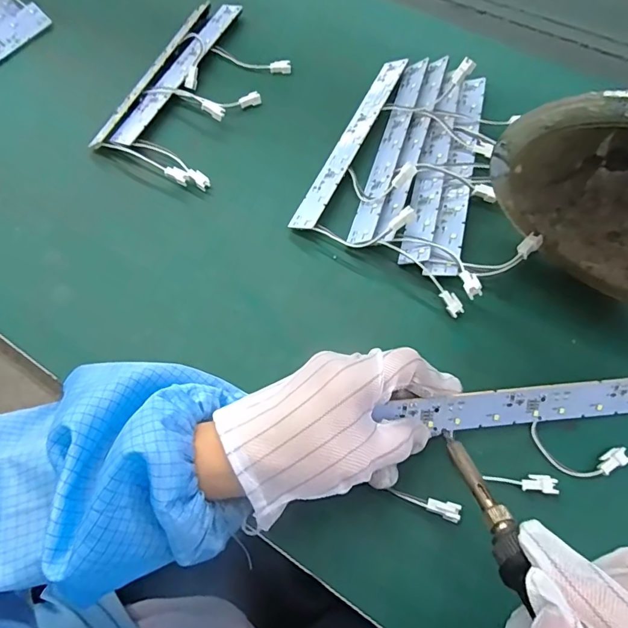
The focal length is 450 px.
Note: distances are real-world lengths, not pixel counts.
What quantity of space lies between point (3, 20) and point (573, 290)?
0.582 m

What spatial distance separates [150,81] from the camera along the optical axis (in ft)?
1.345

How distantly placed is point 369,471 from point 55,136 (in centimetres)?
41.3

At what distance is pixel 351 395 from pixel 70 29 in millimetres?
492

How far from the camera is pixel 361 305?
0.323 meters

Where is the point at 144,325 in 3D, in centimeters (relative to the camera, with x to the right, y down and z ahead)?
(-12.7, 0.9, 33.6)

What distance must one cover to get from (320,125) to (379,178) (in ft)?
0.270

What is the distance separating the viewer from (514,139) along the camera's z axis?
0.771 ft

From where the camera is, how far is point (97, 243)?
14.08 inches

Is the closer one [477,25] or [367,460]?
[367,460]

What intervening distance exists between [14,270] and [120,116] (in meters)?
0.161

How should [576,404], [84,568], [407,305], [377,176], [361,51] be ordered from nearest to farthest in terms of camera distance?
[84,568] → [576,404] → [407,305] → [377,176] → [361,51]

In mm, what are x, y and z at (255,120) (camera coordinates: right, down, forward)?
(-52, -173, 398)

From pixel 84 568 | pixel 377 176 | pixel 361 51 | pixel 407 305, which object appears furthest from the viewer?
pixel 361 51

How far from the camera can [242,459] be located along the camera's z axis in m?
0.223

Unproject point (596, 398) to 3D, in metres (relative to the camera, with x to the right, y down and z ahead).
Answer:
(0.172, 0.051, 0.271)

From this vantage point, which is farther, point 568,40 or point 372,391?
point 568,40

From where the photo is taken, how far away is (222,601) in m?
0.440

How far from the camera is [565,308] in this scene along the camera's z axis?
322 mm

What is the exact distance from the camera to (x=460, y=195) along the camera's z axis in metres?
0.339

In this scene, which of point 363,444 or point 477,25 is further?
point 477,25

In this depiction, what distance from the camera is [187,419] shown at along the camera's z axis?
0.235m

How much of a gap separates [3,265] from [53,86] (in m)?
0.204
